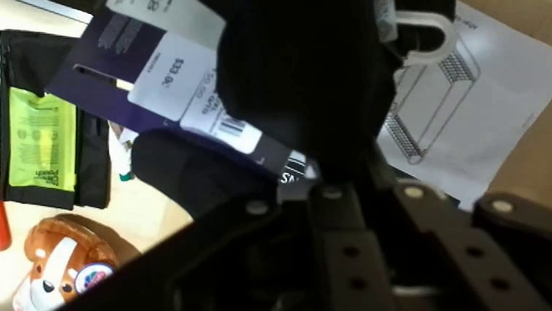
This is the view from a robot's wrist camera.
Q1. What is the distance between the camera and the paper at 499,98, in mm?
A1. 426 millimeters

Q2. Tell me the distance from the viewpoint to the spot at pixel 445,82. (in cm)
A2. 42.2 centimeters

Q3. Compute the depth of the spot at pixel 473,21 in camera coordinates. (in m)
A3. 0.408 meters

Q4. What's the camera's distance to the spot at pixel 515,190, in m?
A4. 0.465 meters

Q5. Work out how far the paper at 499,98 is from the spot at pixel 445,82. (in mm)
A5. 44 millimeters

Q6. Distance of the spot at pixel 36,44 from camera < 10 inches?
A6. no

